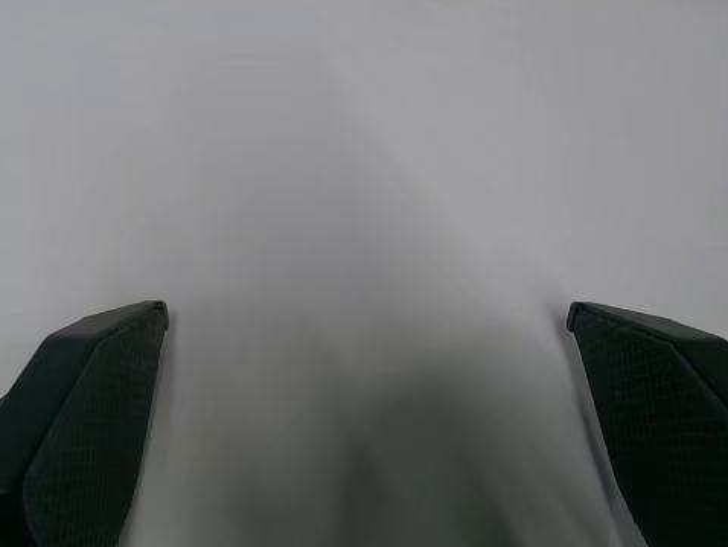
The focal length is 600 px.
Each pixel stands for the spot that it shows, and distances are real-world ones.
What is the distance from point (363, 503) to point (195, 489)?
0.025m

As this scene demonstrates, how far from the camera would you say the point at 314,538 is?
0.087 meters

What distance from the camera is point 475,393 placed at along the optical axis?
10.5 cm

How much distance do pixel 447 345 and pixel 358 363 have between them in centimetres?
1.7

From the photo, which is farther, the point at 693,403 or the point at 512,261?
the point at 512,261

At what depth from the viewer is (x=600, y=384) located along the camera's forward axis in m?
0.092

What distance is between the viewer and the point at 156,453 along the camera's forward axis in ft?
0.298

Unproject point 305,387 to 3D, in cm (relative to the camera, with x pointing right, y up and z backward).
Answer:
(-1.0, -1.9, -10.1)

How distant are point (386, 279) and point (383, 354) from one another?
16 mm

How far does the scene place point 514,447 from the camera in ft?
0.326

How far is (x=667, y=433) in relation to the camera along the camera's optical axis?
0.077m

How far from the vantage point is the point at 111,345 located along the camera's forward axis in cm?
7.4

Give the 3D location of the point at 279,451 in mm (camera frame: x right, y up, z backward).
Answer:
(-13, -28, -94)

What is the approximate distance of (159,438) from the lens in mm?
92

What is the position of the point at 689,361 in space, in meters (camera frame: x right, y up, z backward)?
(0.039, -0.011, -0.074)

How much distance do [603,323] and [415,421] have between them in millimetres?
33

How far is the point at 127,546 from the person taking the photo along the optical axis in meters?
0.082

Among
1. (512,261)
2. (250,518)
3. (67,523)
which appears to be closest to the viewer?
(67,523)

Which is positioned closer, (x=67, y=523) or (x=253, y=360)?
(x=67, y=523)

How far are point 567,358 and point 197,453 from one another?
0.066 metres

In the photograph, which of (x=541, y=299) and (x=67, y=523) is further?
(x=541, y=299)

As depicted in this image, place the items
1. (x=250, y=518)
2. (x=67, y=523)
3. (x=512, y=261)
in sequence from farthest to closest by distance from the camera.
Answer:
(x=512, y=261), (x=250, y=518), (x=67, y=523)
